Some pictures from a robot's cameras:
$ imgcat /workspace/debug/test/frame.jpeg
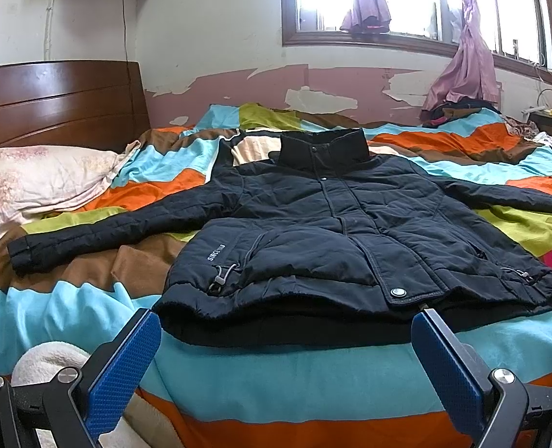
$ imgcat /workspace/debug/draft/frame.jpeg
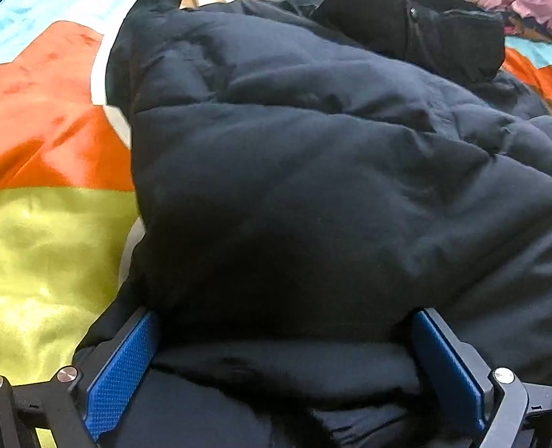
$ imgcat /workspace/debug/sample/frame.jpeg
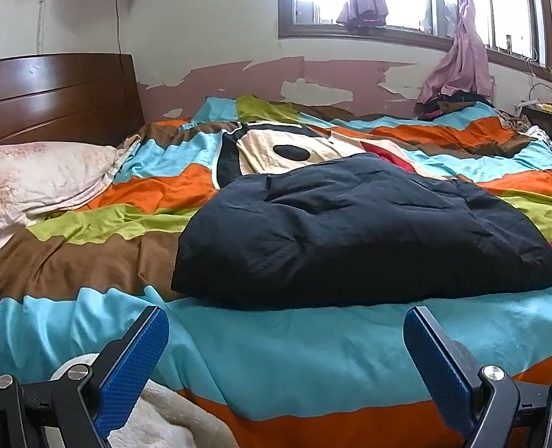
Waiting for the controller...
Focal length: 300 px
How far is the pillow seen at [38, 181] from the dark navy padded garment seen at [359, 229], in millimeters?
That's roughly 670 millimeters.

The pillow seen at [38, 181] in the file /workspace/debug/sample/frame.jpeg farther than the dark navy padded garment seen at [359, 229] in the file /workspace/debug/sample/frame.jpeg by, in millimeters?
It's 212 millimeters deeper.

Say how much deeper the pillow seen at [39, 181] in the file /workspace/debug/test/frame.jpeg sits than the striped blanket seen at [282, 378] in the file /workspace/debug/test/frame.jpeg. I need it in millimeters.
325 millimeters farther.

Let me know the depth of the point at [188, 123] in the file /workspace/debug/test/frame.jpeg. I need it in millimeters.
Around 1632 millimeters.

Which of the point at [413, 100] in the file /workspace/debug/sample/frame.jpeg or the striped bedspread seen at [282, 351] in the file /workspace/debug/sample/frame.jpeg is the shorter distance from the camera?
The striped bedspread seen at [282, 351] in the file /workspace/debug/sample/frame.jpeg is the nearer one.

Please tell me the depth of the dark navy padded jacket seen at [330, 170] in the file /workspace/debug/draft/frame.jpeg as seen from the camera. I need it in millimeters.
Roughly 91 millimeters from the viewpoint.

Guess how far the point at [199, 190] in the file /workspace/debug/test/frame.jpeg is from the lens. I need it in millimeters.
Around 625 millimeters.

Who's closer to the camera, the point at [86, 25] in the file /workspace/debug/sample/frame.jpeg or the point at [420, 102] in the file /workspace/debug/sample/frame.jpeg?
The point at [86, 25] in the file /workspace/debug/sample/frame.jpeg is closer.

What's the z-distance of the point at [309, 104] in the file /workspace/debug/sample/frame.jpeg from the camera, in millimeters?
It's about 1496 millimeters away.

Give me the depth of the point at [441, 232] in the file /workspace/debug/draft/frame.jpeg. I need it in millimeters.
The point at [441, 232] in the file /workspace/debug/draft/frame.jpeg sits about 94 millimeters away.

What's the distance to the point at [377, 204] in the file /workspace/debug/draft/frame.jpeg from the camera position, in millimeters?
The camera is 91 millimeters from the point at [377, 204] in the file /workspace/debug/draft/frame.jpeg.

